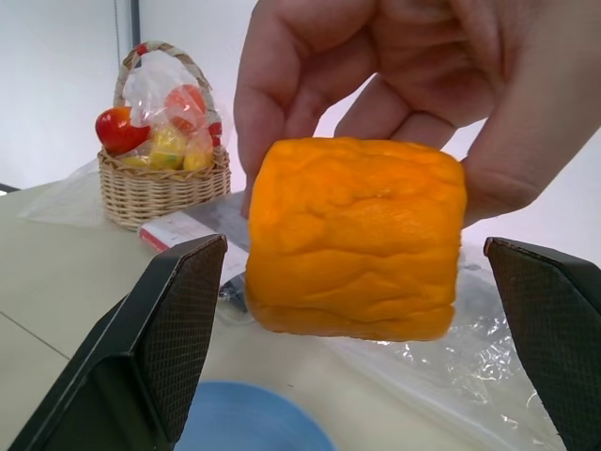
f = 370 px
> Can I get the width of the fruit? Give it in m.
~0.054 meters
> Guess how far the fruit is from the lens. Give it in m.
~0.091 meters
